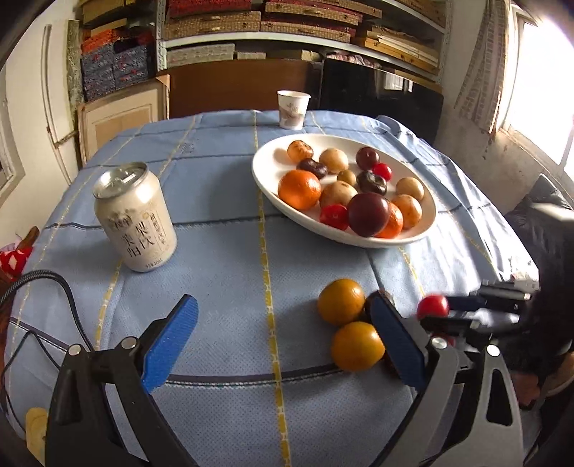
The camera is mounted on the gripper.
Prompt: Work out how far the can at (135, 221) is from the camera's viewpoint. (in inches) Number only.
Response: 5.6

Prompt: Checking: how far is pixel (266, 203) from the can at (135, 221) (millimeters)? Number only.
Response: 154

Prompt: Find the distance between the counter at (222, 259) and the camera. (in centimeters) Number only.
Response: 20.4

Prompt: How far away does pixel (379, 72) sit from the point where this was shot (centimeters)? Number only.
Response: 95.4

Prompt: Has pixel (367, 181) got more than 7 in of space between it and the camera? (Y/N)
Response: Y

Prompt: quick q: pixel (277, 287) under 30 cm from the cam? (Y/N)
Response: Y

